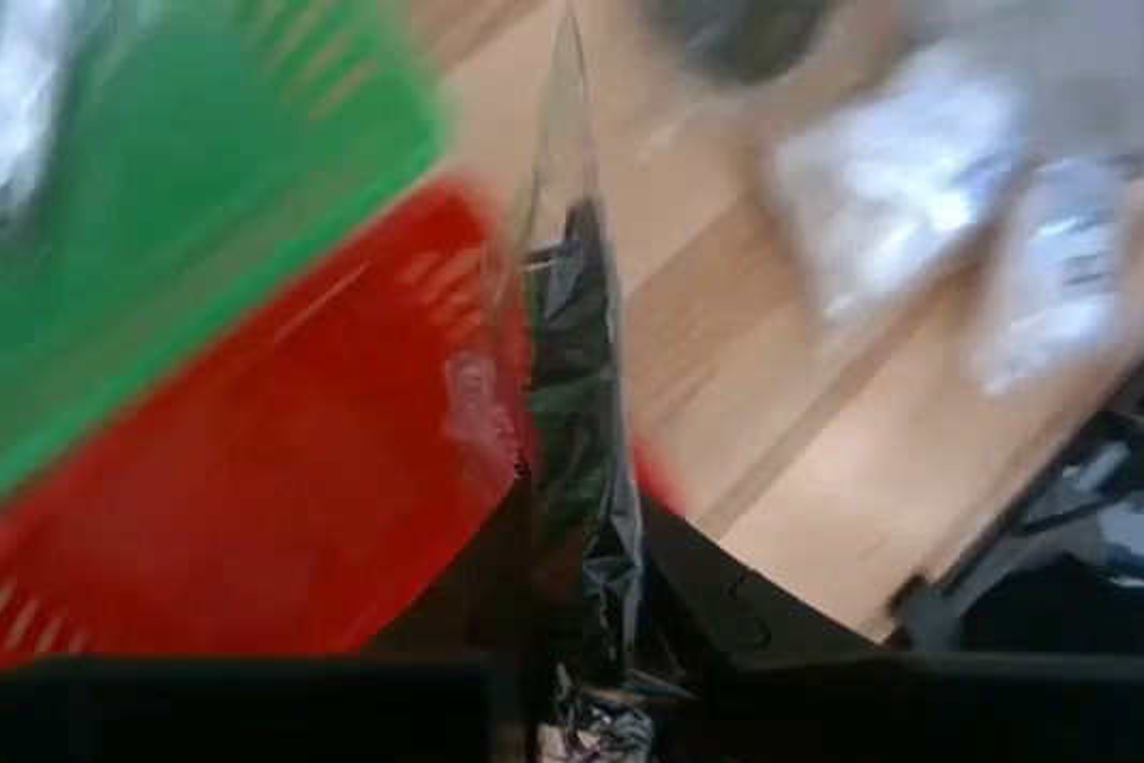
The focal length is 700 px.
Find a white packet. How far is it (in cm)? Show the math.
Pixel: (1050, 301)
Edge pixels: (1028, 377), (1089, 158)
Apparent size = √((1089 - 1028)² + (377 - 158)²) = 227 px
Actual size ≈ 8.6 cm
Distance from the camera = focal length × actual size / apparent size = 700 × 8.6 / 227 = 26.5 cm
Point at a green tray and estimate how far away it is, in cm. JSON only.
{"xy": [249, 121], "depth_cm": 17.0}
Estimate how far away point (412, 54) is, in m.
0.185
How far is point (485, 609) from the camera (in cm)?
6.5
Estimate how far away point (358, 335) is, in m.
0.195
